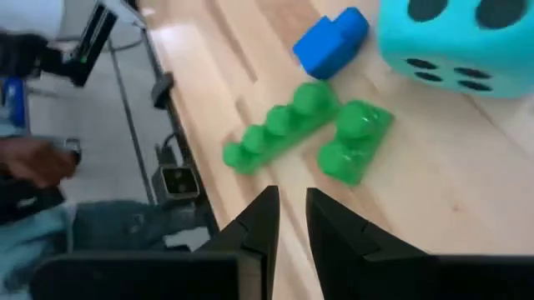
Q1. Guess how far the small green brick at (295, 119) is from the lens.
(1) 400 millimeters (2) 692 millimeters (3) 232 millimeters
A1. 3

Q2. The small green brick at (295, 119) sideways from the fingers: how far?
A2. right 14 millimeters

